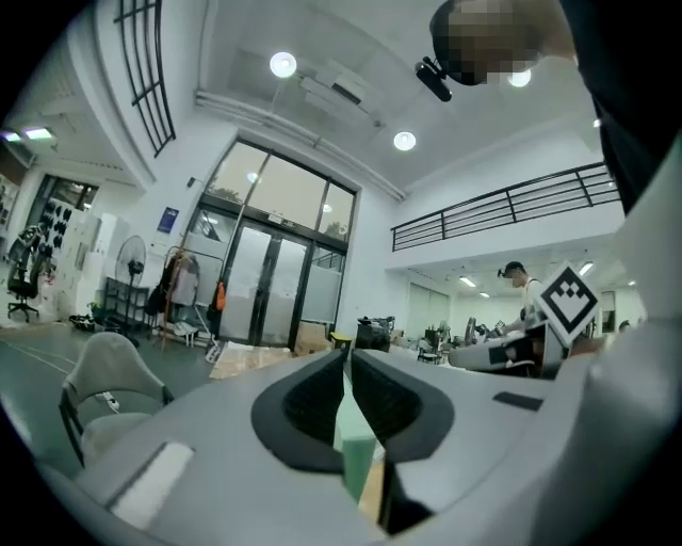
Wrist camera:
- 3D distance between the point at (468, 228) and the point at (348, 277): 2.7 m
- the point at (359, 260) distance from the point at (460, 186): 3.0 m
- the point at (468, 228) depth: 2.7 m
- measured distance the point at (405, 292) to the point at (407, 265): 1.3 m
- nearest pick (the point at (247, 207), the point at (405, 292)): The point at (247, 207)
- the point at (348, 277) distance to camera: 3.7 m
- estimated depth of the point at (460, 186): 3.0 m
